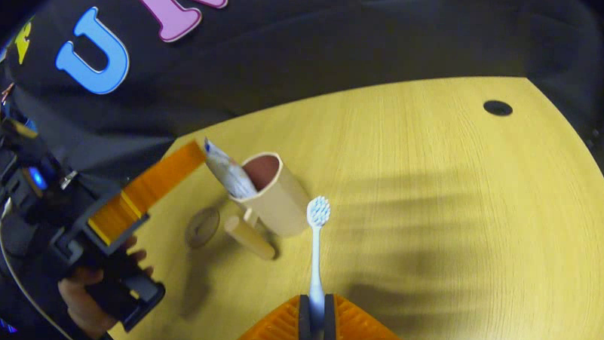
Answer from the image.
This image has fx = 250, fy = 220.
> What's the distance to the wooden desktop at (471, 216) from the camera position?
approximately 8.4 in
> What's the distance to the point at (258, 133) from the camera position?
approximately 21.9 in
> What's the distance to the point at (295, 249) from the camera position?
approximately 11.3 in
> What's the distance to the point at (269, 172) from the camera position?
approximately 12.4 in
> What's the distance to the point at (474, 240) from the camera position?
approximately 7.6 in
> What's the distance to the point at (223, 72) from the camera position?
approximately 19.8 in
